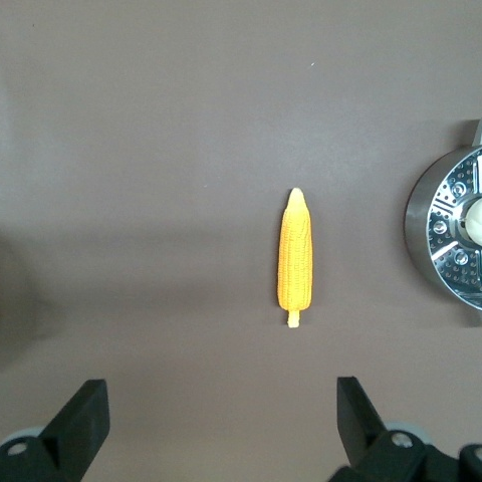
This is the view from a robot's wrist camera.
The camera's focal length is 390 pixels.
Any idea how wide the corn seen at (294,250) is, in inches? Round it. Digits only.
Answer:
2
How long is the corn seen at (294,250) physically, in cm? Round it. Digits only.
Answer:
21
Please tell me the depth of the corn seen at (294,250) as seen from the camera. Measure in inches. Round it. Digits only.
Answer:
22
